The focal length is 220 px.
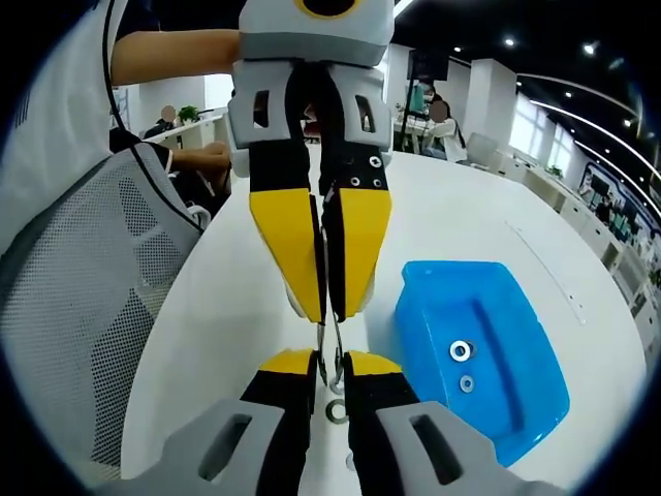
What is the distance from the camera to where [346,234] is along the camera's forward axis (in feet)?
0.248

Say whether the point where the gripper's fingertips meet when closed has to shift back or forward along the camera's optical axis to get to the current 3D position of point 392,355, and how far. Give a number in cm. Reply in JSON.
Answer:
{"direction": "forward", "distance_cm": 3.2}

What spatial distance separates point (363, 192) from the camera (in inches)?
3.08

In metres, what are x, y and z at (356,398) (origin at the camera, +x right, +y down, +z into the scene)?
(0.009, 0.053, 0.066)

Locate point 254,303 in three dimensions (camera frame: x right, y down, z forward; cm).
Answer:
(-7.2, 4.6, 18.8)

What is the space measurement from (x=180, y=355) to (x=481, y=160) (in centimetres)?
250.2

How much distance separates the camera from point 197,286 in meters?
0.193

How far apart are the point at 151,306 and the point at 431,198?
0.498 meters

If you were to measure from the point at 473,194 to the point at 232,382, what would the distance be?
0.605 meters

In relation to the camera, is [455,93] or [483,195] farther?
[455,93]

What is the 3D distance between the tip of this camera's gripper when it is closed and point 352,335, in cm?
4.7

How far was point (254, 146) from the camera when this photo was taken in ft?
0.235

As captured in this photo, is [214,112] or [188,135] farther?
[214,112]

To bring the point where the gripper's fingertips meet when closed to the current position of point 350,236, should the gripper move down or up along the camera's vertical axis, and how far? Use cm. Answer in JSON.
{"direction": "up", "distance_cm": 6.8}

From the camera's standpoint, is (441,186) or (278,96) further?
(441,186)

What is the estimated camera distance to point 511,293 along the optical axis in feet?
0.508

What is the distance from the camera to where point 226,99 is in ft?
10.971

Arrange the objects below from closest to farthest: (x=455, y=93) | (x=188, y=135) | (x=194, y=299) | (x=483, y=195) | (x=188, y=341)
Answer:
(x=188, y=341), (x=194, y=299), (x=483, y=195), (x=188, y=135), (x=455, y=93)

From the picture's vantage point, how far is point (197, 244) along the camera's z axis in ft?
0.801

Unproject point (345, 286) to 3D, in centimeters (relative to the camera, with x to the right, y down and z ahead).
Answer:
(0.4, 1.2, 7.6)

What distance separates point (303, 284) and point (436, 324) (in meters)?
0.160

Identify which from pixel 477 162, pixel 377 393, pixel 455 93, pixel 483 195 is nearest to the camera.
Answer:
pixel 377 393

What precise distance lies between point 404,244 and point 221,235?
0.792 ft

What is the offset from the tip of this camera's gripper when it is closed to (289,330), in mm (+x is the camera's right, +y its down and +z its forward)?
(-40, 2, 45)

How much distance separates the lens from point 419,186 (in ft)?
1.479

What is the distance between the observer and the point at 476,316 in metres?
0.184
